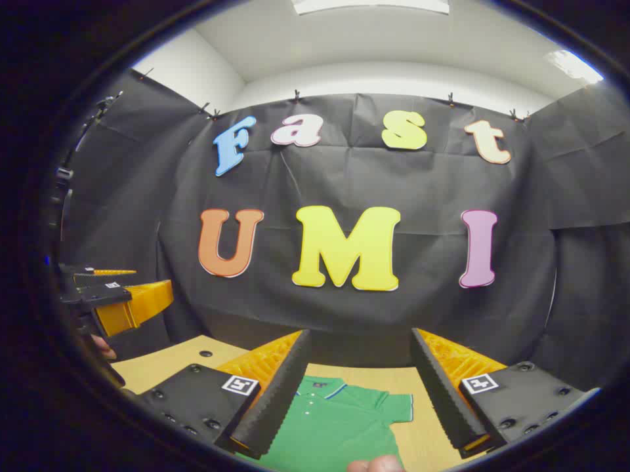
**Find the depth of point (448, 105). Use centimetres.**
74.2 centimetres

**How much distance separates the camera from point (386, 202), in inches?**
27.6 inches

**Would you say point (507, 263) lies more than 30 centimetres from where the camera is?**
Yes

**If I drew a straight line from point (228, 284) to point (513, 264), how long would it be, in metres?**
1.106 metres

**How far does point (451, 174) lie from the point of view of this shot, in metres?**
0.664 metres

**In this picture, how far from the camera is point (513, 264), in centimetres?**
51.3 centimetres

